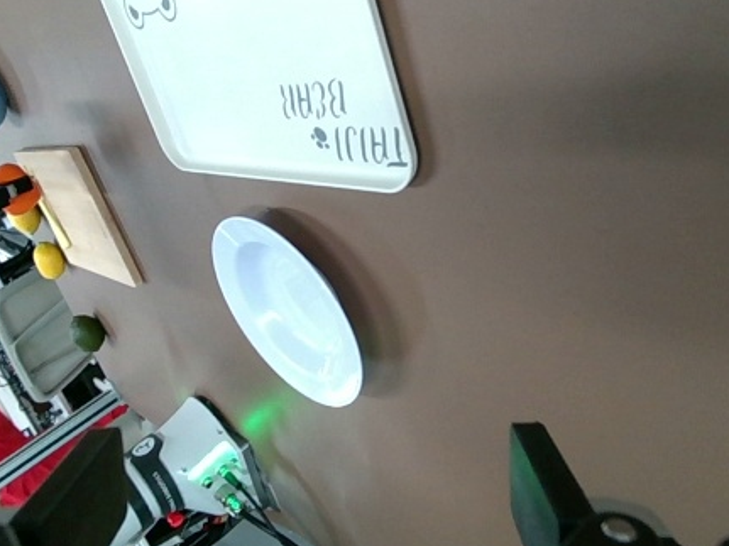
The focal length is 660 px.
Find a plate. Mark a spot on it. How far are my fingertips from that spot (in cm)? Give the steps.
Where the fingertips would meet: at (319, 433), depth ≈ 16.4 cm
Plate: at (288, 311), depth ≈ 69.8 cm
Ahead = object depth − fingertip depth = 69.8 − 16.4 = 53.4 cm
Right of the fingertips ≈ -6.8 cm
Down from the fingertips ≈ 6.4 cm
Straight-line distance = √(ahead² + right² + down²) = √(53.4² + (-6.8)² + 6.4²) = 54.2 cm
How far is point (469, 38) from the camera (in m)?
0.39
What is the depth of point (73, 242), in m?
1.19
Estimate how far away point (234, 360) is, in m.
0.92
